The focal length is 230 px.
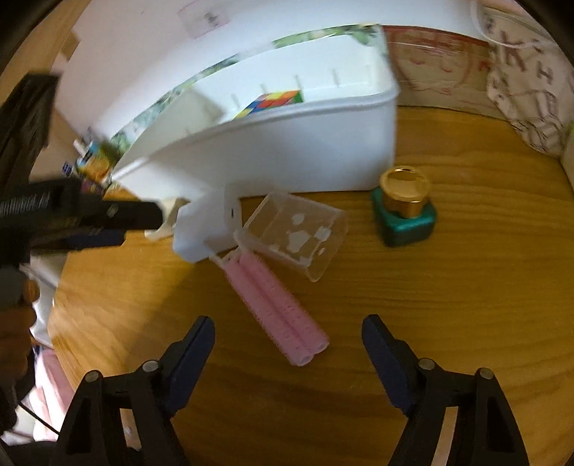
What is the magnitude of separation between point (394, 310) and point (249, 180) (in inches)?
5.96

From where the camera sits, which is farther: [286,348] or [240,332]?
[240,332]

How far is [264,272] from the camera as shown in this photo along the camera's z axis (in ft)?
0.47

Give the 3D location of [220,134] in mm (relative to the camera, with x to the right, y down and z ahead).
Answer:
(-46, -70, 145)

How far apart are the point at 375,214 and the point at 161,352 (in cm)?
21.4

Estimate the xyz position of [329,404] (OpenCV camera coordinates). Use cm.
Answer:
(2.5, 10.0, 10.5)

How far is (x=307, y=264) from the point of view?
0.16 meters

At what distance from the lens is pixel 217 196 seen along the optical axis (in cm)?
19.2

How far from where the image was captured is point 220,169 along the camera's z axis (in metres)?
0.18

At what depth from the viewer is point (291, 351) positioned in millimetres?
112

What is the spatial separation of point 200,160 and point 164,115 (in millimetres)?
213

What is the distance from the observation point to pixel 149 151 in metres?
0.27

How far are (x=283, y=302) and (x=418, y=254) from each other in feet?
0.31

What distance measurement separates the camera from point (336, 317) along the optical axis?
134mm

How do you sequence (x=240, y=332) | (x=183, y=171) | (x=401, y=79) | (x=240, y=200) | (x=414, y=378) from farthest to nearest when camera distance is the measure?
(x=401, y=79) → (x=240, y=200) → (x=183, y=171) → (x=240, y=332) → (x=414, y=378)

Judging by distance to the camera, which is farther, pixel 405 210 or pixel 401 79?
pixel 401 79

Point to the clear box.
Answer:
[296,234]

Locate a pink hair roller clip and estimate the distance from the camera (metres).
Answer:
(276,306), 0.129 metres

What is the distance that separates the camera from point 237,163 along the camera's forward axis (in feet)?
0.57
